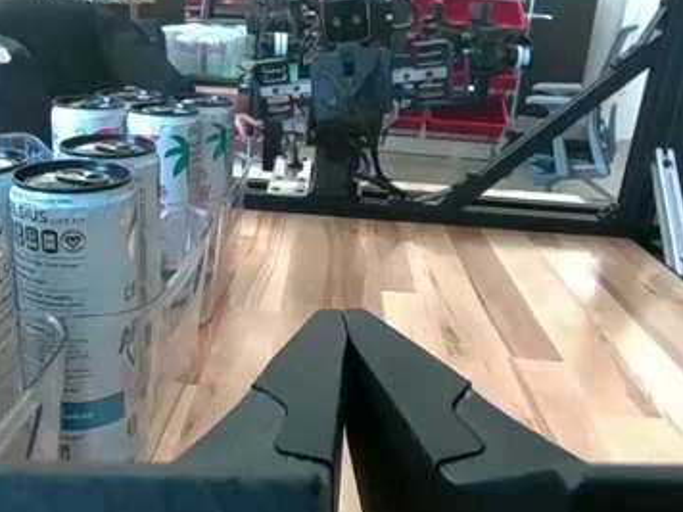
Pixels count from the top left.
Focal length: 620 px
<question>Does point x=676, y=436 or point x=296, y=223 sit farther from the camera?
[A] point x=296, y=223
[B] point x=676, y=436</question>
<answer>[A]</answer>
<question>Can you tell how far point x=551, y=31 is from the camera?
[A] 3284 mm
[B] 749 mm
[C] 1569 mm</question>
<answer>[A]</answer>
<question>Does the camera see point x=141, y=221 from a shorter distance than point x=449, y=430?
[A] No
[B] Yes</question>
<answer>[A]</answer>
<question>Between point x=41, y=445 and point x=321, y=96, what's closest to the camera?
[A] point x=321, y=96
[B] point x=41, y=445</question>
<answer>[B]</answer>
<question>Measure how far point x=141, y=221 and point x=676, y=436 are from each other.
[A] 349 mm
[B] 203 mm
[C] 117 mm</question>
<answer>[A]</answer>
